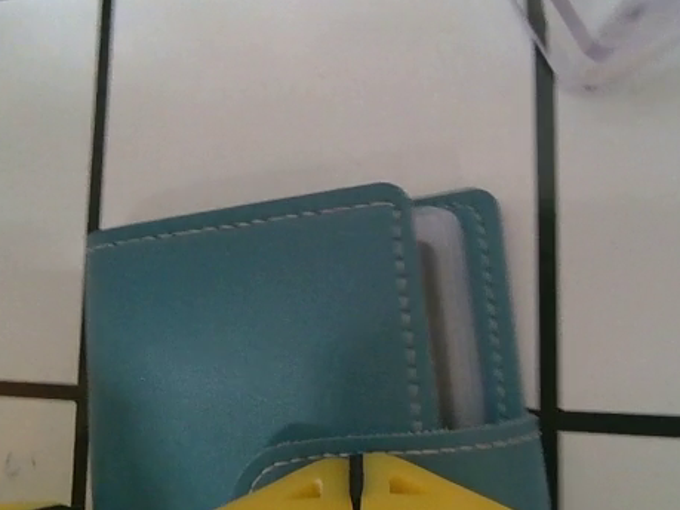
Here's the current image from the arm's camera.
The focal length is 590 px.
Need depth of the spot at pixel (222, 501) from the camera. Report lengths in mm. Number only. 100
Please compare the spot at pixel (608, 341) and the spot at pixel (114, 131) and say which is nearer to the camera. spot at pixel (608, 341)
Pick the farther one: the spot at pixel (668, 266) or the spot at pixel (289, 481). spot at pixel (668, 266)
Distance, the spot at pixel (222, 501) to the spot at pixel (417, 408), in mm? Number only. 39
What is the distance between the camera and the spot at pixel (417, 408), in mm? Number only. 90
